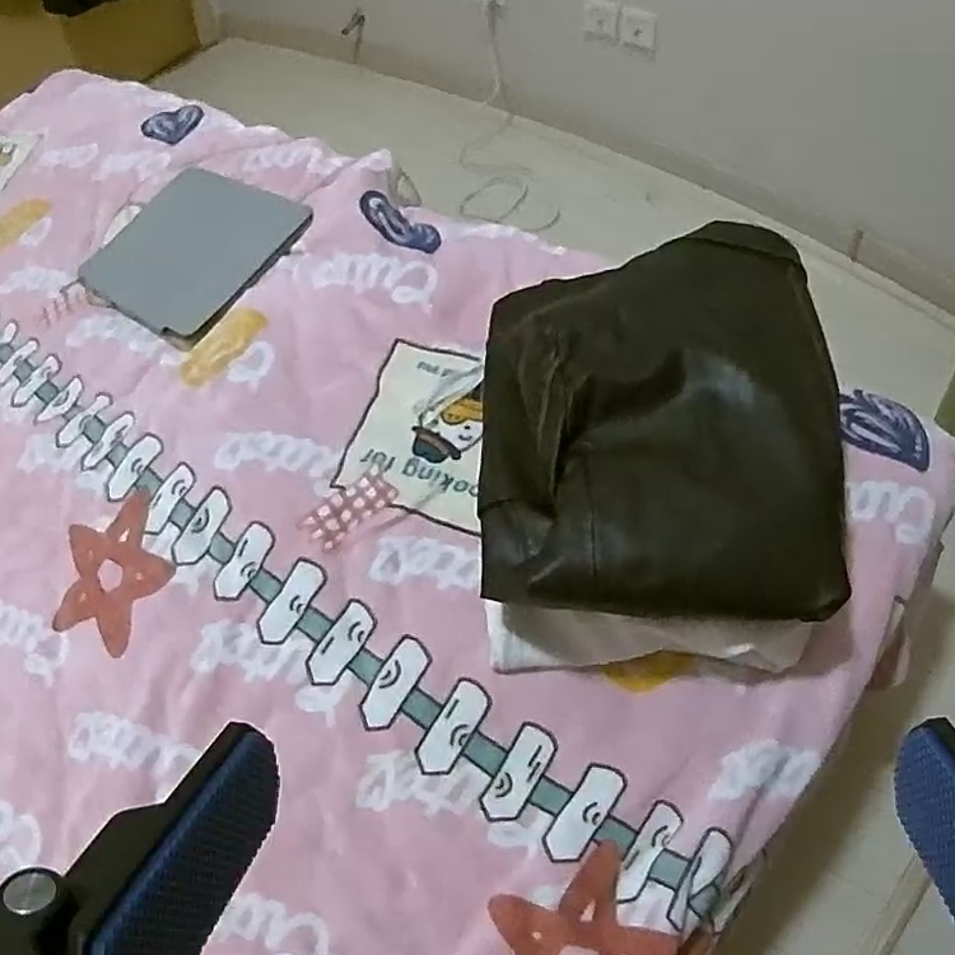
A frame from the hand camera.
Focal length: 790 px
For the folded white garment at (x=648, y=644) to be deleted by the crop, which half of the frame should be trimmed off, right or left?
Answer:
right
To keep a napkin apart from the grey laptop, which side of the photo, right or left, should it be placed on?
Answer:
right
